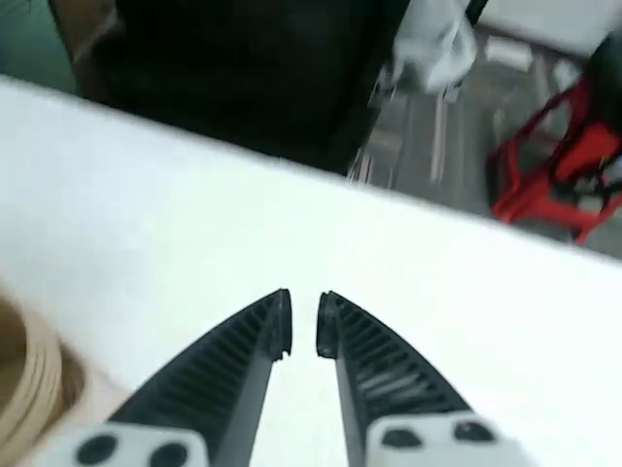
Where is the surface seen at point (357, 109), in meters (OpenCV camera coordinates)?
(0.059, -0.198, 0.697)

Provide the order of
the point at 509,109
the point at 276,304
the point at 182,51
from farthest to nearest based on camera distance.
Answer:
the point at 509,109, the point at 182,51, the point at 276,304

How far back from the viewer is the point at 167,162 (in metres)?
0.43

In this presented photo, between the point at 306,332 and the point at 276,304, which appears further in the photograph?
the point at 306,332

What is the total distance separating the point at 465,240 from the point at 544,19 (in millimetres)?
1944

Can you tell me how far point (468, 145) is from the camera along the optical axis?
1630mm

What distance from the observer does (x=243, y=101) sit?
27.29 inches

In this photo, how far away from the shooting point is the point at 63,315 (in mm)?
342

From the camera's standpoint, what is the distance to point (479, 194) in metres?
1.53

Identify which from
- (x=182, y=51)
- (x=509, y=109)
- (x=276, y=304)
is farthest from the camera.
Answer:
(x=509, y=109)

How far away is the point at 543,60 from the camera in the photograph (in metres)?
2.00

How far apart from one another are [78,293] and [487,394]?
0.34 metres

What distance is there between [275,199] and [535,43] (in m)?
2.09

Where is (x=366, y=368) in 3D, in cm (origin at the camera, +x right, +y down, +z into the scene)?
(1.0, 3.0, 9.8)

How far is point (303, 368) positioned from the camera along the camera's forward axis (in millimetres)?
353

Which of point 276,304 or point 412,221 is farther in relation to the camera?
point 412,221

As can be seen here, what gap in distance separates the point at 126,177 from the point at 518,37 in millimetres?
2134

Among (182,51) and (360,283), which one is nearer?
(360,283)

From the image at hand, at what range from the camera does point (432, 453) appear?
73 millimetres

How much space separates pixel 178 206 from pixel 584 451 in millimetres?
408

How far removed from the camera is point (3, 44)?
0.86 metres

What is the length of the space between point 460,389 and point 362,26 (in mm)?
457

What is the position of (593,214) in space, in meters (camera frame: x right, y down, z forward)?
(0.873, -0.062, 1.407)
